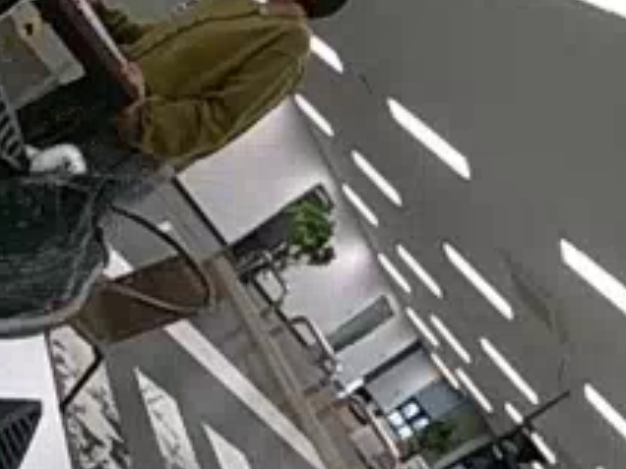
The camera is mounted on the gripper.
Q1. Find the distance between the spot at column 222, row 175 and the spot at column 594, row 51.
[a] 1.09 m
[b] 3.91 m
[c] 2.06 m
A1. b

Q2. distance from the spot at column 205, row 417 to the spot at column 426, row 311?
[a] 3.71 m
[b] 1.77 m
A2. a

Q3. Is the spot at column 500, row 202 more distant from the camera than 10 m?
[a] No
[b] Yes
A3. a

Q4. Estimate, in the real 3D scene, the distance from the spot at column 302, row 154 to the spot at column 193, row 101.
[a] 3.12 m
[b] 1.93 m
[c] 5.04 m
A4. c

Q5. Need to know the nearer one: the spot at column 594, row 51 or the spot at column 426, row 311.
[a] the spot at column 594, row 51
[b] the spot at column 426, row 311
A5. a

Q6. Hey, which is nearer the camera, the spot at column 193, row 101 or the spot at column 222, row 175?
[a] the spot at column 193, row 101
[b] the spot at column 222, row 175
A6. a

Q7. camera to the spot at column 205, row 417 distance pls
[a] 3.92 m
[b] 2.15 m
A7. a

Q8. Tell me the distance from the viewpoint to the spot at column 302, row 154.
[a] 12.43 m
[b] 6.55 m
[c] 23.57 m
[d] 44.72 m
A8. b

